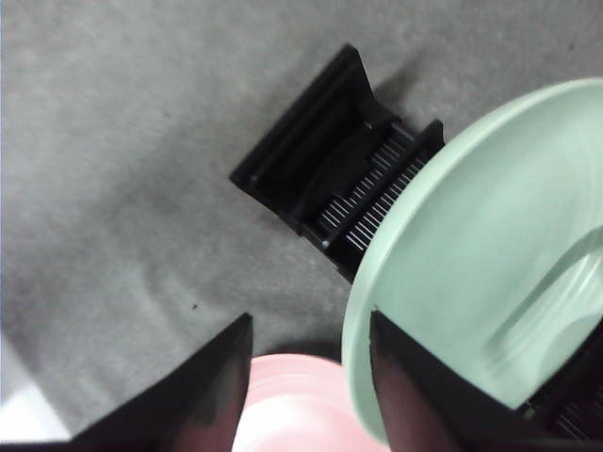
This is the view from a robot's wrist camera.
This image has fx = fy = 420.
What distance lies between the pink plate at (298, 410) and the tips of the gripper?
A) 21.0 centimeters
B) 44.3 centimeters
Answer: A
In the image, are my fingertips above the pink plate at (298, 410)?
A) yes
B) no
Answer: A
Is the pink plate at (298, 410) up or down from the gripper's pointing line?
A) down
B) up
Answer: A
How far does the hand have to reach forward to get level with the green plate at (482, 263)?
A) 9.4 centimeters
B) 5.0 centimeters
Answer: A
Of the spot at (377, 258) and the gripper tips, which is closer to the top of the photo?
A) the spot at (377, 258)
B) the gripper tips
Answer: A
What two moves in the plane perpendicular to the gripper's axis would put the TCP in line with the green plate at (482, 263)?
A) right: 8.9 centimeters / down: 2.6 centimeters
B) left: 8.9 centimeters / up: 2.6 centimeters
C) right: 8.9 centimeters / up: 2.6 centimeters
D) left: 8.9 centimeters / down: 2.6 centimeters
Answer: A
